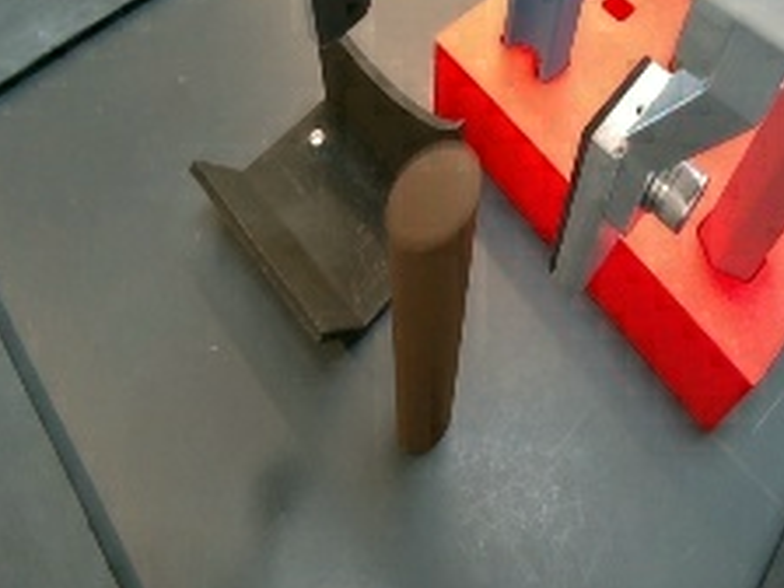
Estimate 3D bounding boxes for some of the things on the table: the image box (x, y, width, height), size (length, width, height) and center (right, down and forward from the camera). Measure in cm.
1. brown cylindrical peg: [385, 140, 98, 315], [3.3, 2.7, 15.0], [1.6, 0.7, 23.3] cm

